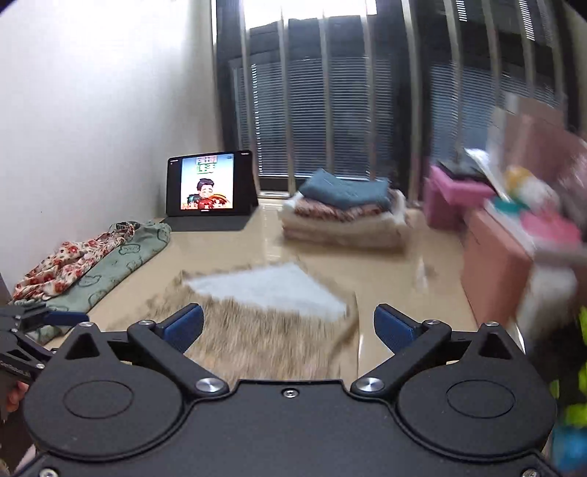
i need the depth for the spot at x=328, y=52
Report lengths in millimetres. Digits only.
650
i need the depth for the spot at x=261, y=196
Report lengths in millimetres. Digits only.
917
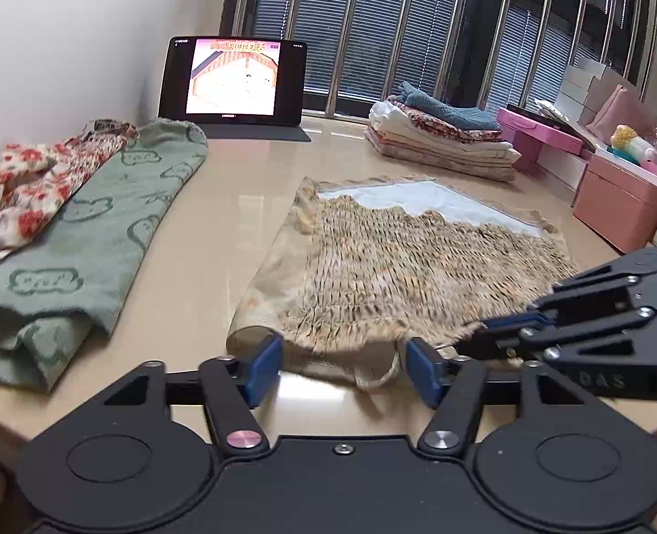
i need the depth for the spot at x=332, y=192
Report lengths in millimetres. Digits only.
356
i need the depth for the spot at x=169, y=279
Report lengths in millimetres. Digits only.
206
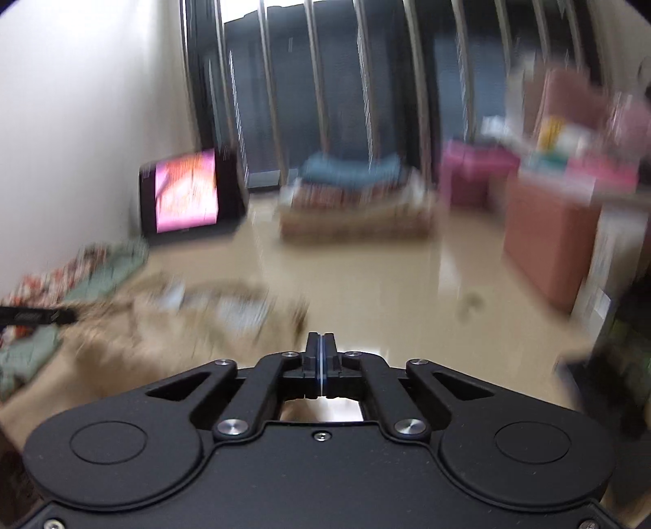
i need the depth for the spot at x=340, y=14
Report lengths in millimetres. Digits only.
591
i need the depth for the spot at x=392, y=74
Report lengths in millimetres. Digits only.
674
